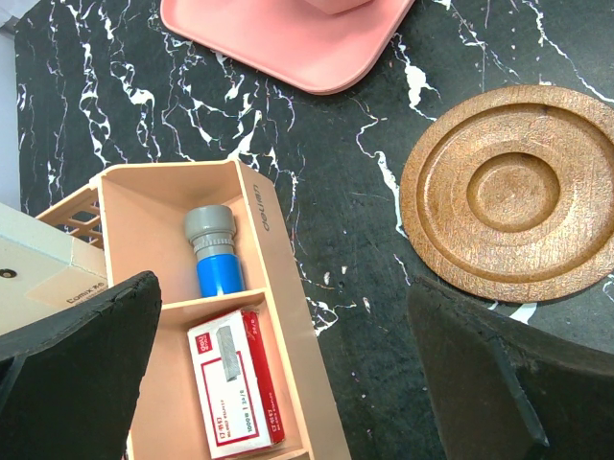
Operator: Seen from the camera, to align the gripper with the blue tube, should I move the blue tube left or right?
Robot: right
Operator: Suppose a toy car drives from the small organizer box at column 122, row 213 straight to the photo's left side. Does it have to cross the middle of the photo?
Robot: no
